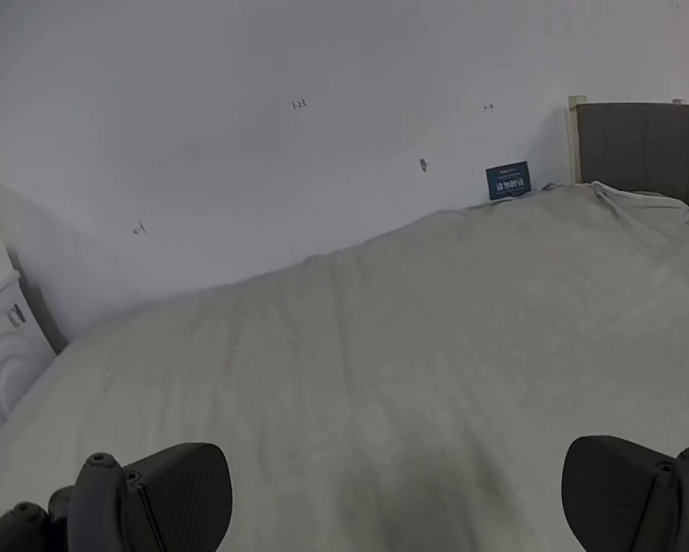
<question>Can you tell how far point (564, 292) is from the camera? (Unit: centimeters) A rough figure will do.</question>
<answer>Around 47 cm</answer>
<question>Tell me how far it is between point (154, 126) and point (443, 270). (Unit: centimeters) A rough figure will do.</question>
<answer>Around 97 cm</answer>
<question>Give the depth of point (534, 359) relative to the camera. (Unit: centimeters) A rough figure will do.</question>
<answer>Around 38 cm</answer>
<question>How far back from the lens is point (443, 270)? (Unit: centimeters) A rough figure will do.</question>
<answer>Around 68 cm</answer>
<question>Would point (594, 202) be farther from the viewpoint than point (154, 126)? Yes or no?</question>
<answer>No</answer>
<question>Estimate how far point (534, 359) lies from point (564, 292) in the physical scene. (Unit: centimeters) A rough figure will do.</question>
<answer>Around 17 cm</answer>
